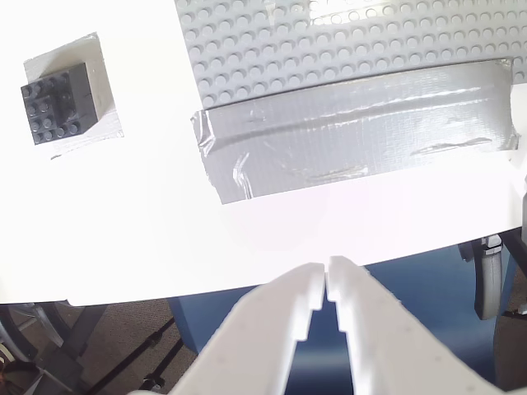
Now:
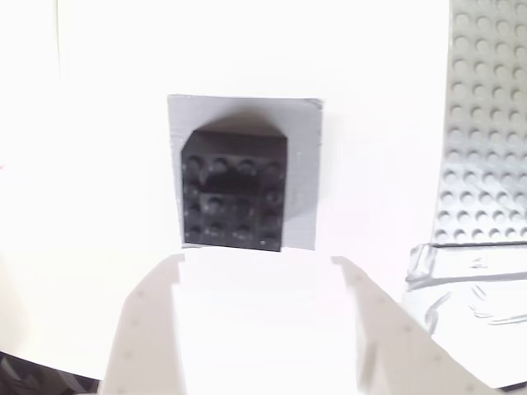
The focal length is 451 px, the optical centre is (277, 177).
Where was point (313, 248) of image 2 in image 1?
[122, 134]
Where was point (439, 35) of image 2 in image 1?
out of view
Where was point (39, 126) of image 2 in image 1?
out of view
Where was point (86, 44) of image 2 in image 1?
out of view
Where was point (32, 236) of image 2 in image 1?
out of view
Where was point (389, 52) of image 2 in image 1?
out of view
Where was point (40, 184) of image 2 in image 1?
out of view
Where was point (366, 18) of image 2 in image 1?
out of view
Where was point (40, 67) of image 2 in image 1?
out of view
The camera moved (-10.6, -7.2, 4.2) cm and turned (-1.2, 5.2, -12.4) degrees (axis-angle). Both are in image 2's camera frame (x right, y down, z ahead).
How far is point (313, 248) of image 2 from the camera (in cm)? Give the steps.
In image 1: (122, 134)
Lens distortion: too large to triangulate
Depth by eye ~ 16.8 cm
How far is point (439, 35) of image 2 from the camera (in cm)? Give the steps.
In image 1: out of view, so can't triangulate
Depth by eye ~ 13.5 cm
